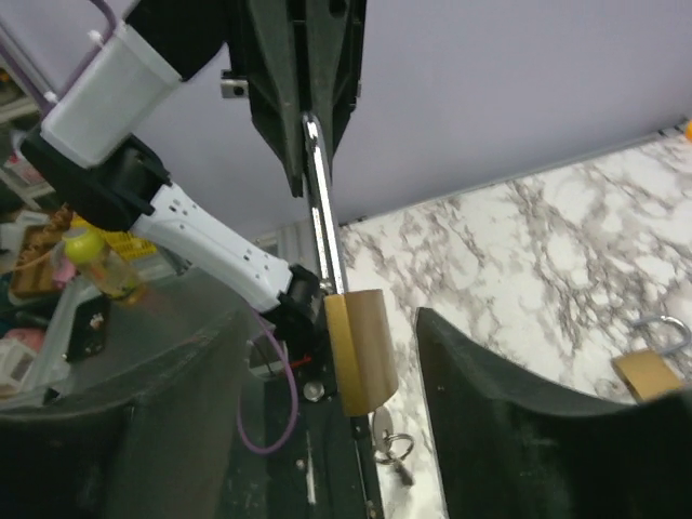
<question>Guess how far the spot at pixel (328, 461) is from the lens. Roughly is fine.</question>
<answer>22 inches</answer>
<question>For this image, is the camera closer to the spot at pixel (224, 162) or not, when compared with the spot at pixel (363, 402)?</question>
<answer>no</answer>
<question>Camera-to-spot at pixel (230, 387) range? Roughly is fine.</question>
<answer>5 inches</answer>
<question>What's the camera's distance to the spot at pixel (20, 49)? Roughly is fine.</question>
<answer>22 inches</answer>
<question>Range to the spot at pixel (254, 100)? Roughly is fine.</question>
<answer>9 inches</answer>
<question>What distance separates the spot at pixel (224, 162) from the spot at pixel (20, 49)? Roughly is fine.</question>
<answer>12 inches</answer>
